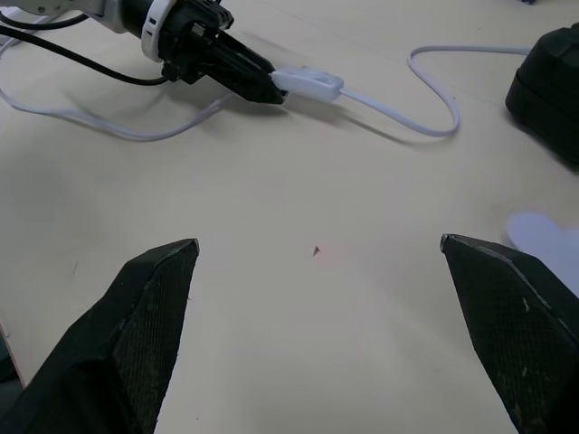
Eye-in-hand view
Question: Could you estimate how far the spot at x=450, y=87 is from the camera (mm)? Roughly is fine.
Answer: About 323 mm.

Question: Could you estimate how far the spot at x=522, y=70 is from the camera (mm)? Roughly is fine.
Answer: About 267 mm.

Question: Could you estimate how far the spot at x=318, y=78 is from the camera (mm)? Roughly is fine.
Answer: About 283 mm.

